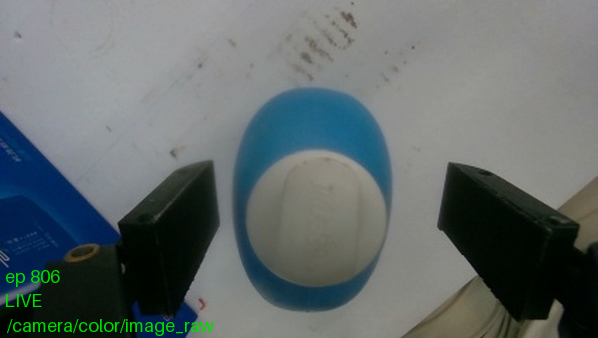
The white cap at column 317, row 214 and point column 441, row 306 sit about 27.4 cm from each other.
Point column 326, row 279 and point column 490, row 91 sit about 25.1 cm from each other.
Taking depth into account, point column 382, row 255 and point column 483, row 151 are 12.2 cm apart.
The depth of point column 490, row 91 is 24.8 cm.
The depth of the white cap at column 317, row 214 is 6.1 cm.
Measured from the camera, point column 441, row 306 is 27.5 cm away.
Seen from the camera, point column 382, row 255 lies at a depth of 26.6 cm.
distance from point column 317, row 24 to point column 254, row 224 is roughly 21.8 cm
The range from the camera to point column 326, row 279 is 6.7 cm.
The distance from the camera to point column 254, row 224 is 6.7 cm.
